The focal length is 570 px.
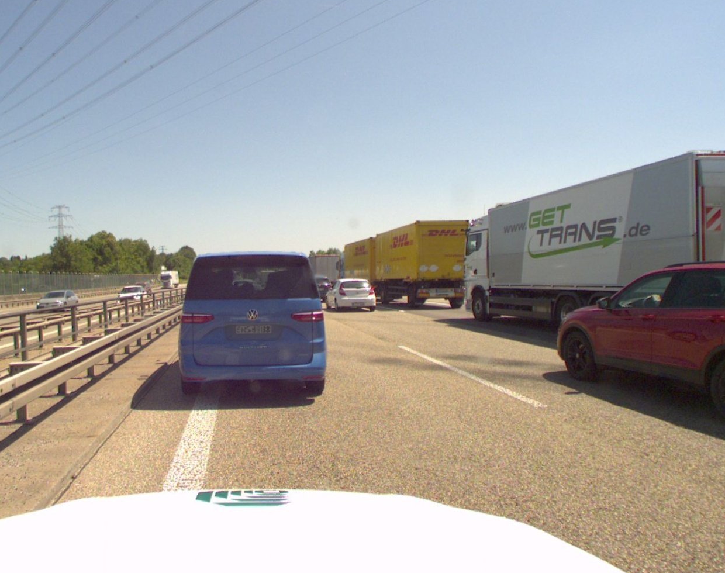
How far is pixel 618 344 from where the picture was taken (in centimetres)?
817

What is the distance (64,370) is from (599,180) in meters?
12.3

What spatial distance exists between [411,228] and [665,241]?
53.3 ft

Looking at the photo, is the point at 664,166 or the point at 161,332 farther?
the point at 161,332

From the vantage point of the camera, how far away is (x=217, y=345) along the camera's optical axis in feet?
21.8

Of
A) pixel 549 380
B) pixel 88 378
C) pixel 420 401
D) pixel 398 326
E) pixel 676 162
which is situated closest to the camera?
pixel 420 401

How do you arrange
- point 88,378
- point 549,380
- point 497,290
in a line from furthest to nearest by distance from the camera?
point 497,290 → point 549,380 → point 88,378

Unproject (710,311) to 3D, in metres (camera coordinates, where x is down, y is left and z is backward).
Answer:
(0.24, -3.47, -6.90)

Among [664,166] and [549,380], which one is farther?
[664,166]

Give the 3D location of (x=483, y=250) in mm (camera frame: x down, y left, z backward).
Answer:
(-1189, -3710, -20127)

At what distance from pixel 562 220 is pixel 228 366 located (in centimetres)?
1118

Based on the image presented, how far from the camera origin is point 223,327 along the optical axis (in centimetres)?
676

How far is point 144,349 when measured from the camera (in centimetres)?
1101

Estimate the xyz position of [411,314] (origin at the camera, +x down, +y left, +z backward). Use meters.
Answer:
(1.09, -1.66, -23.33)

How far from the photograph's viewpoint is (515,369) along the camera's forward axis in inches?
384

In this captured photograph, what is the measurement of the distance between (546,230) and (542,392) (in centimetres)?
901

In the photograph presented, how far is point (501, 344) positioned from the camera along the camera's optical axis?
527 inches

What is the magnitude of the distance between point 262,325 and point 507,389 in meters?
3.42

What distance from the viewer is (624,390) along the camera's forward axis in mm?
8178

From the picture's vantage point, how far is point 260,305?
22.3 feet

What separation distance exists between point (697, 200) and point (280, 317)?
324 inches

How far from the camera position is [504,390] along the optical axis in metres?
8.03

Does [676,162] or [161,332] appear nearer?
[676,162]
